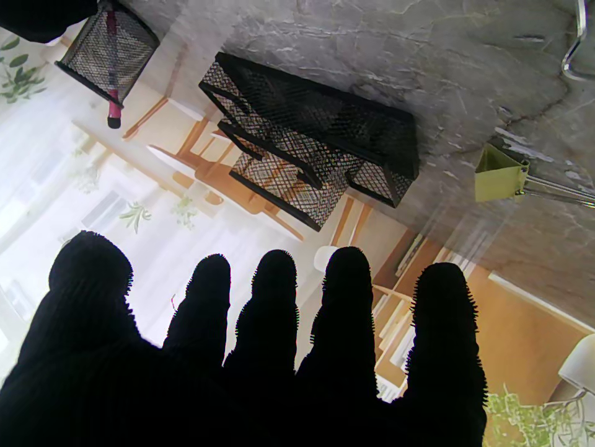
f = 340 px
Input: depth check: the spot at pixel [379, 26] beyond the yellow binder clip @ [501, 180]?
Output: No
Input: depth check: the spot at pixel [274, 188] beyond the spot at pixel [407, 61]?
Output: Yes
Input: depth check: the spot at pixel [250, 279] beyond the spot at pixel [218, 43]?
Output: Yes
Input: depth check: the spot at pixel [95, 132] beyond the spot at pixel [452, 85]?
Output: Yes
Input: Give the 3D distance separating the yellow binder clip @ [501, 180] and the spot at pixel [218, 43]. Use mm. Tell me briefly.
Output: About 266 mm apart.
